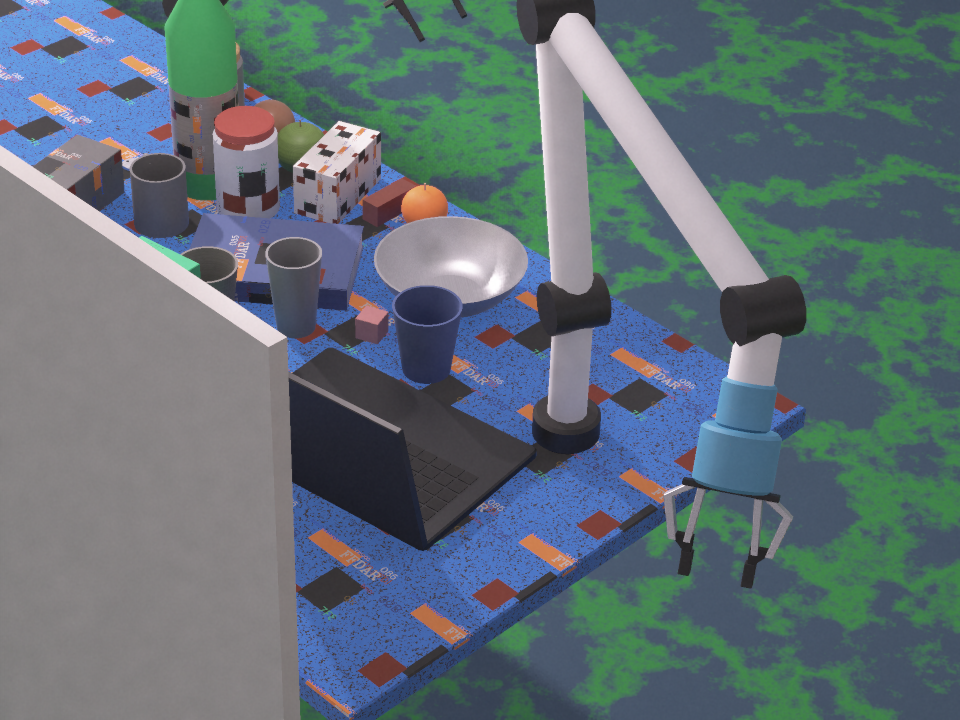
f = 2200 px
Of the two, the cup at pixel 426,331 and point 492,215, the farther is point 492,215.
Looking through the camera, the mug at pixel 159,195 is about 2.8m away.
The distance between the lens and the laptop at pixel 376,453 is 2.2m.
